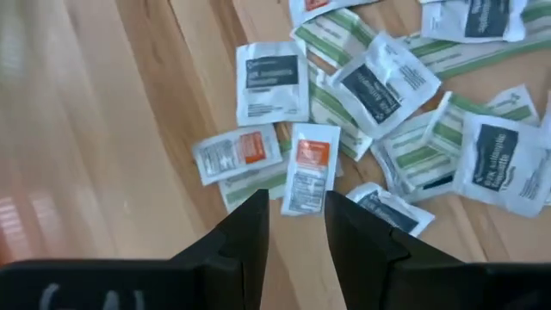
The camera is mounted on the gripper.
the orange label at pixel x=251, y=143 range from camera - 19.4 cm
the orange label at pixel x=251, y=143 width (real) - 1.5 cm
